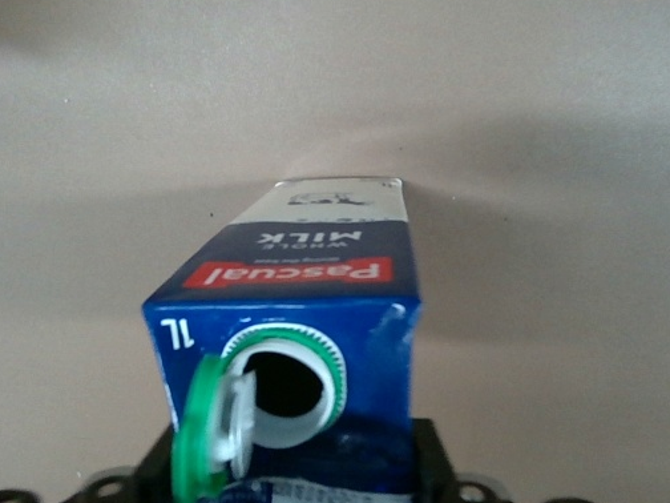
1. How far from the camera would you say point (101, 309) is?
About 33.9 centimeters.
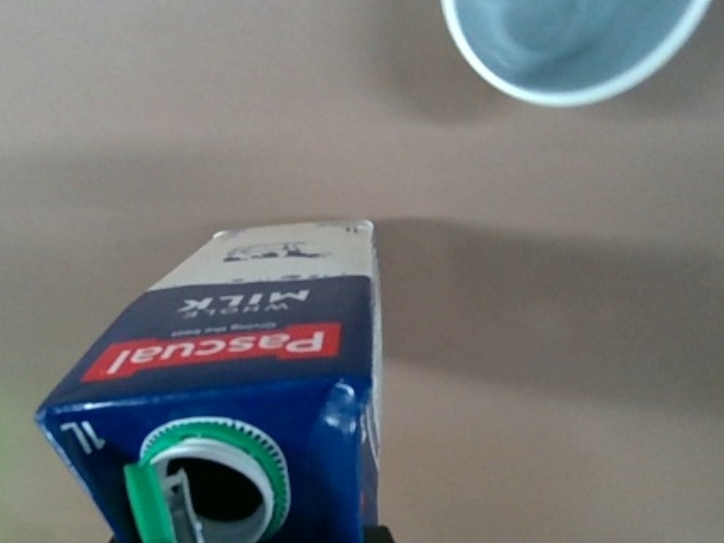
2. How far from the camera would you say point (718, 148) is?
About 32.6 centimeters.
